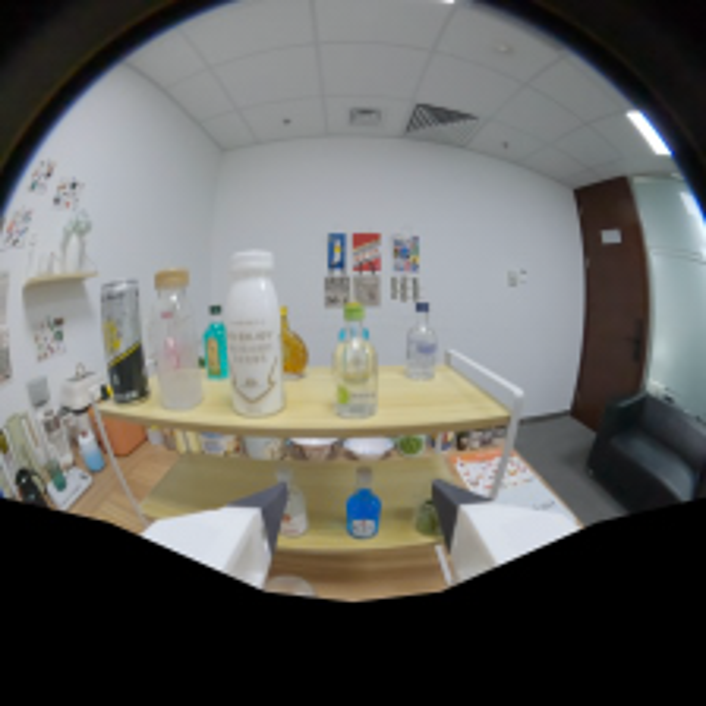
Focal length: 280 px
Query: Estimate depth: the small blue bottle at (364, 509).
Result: 0.27 m
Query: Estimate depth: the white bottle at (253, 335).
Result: 0.22 m
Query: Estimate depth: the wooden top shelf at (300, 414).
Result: 0.25 m
